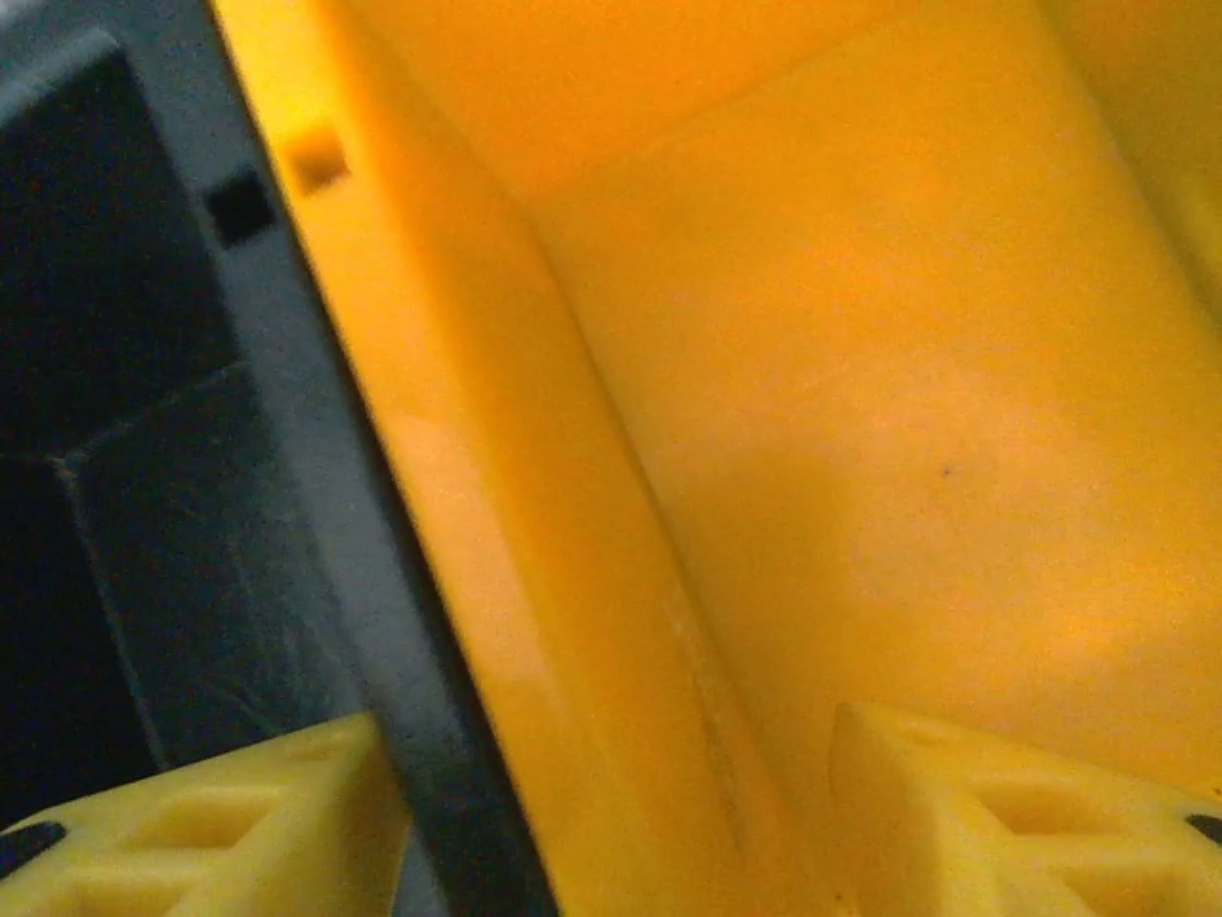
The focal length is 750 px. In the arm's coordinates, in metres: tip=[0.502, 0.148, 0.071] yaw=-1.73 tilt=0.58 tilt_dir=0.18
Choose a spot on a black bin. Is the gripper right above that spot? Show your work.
Black bin: pixel (136, 553)
Going straight down, the gripper lands at: (622, 741)
Gap right in the image ≈ -0.123 m
Gap up in the image ≈ 0.024 m
Image right, in the arm's axes = (cos(yaw), sin(yaw)) = (cos(-1.73), sin(-1.73)) = (-0.159, -0.987)
Image up, in the arm's axes = (-sin(yaw), cos(yaw)) = (0.987, -0.159)
Move = gap right × image right + gap up × image up = -0.123 × (-0.159, -0.987) + 0.024 × (0.987, -0.159) = (0.043, 0.118) m
Target = tip + move = (0.502, 0.148) + (0.043, 0.118) = (0.545, 0.266) m
Distance to move = √(0.043² + 0.118²) = 0.126 m
Lined up (within 0.02 m)? 0.126 ≥ 0.02, so no
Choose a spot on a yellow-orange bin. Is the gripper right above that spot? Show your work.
Yellow-orange bin: pixel (898, 342)
Going straight down, the gripper lands at: (622, 741)
Gap right in the image ≈ 0.043 m
Gap up in the image ≈ 0.061 m
Image right, in the arm's axes = (cos(yaw), sin(yaw)) = (cos(-1.73), sin(-1.73)) = (-0.159, -0.987)
Image up, in the arm's axes = (-sin(yaw), cos(yaw)) = (0.987, -0.159)
Move = gap right × image right + gap up × image up = 0.043 × (-0.159, -0.987) + 0.061 × (0.987, -0.159) = (0.053, -0.052) m
Target = tip + move = (0.502, 0.148) + (0.053, -0.052) = (0.555, 0.096) m
Distance to move = √(0.053² + (-0.052)²) = 0.074 m
Lined up (within 0.02 m)? 0.074 ≥ 0.02, so no
